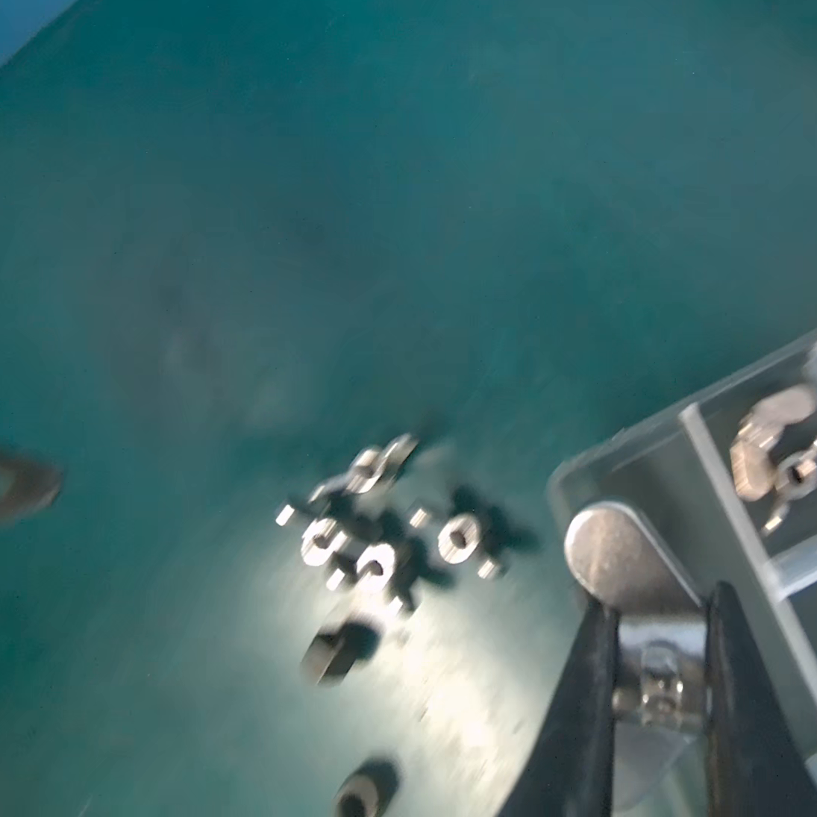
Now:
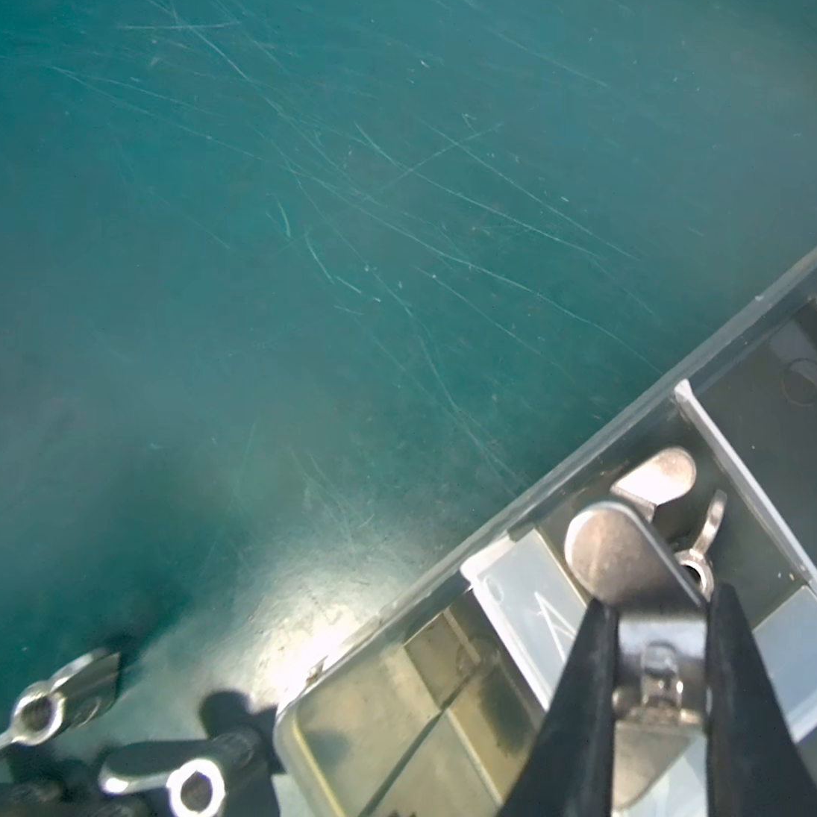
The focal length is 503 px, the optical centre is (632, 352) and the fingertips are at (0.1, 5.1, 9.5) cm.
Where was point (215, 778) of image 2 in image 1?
[470, 533]
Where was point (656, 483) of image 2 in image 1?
[790, 401]
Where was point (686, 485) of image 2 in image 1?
[810, 407]
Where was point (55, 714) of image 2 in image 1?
[374, 475]
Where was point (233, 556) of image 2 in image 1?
[486, 403]
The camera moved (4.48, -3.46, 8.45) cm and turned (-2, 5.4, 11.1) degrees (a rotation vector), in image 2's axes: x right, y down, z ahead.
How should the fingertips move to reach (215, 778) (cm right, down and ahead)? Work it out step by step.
In image 1: (470, 533)
Lens distortion: small
Without the rotation = (470, 533) rotated by (2, -5.4, -11.1) degrees = (456, 552)
Disparity in x = 456 − 215 = 241 px
Pixels from centre = 456 − 632 = -176 px
Depth = (focal length × move right − pixels from centre × move ahead) ÷ disparity = (503 × 4.48 − (-176) × 8.45) ÷ 241 = (2253.44 − (-1487.2)) ÷ 241 = 3740.64 ÷ 241 = 15.5 cm
Right of the camera ≈ -12.9 cm
Down from the camera ≈ 12.3 cm
Offset = (right, down, depth) − fingertips = (-12.9, 12.3, 15.5) − (0.1, 5.1, 9.5) = (-13.0, 7.2, 6.0) cm
Between the fingers? no
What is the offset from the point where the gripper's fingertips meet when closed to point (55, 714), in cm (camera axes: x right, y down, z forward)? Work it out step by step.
In image 1: (374, 475)
Lens distortion: small
Without the rotation = (374, 475) rotated by (2, -5.4, -11.1) degrees = (343, 516)
Disparity in x = 343 − 55 = 288 px
Pixels from centre = 343 − 632 = -289 px
Depth = (focal length × move right − pixels from centre × move ahead) ÷ disparity = (503 × 4.48 − (-289) × 8.45) ÷ 288 = (2253.44 − (-2442.05)) ÷ 288 = 4695.49 ÷ 288 = 16.3 cm
Right of the camera ≈ -18.8 cm
Down from the camera ≈ 11.0 cm
Offset = (right, down, depth) − fingertips = (-18.8, 11.0, 16.3) − (0.1, 5.1, 9.5) = (-18.9, 5.9, 6.8) cm
Between the fingers? no
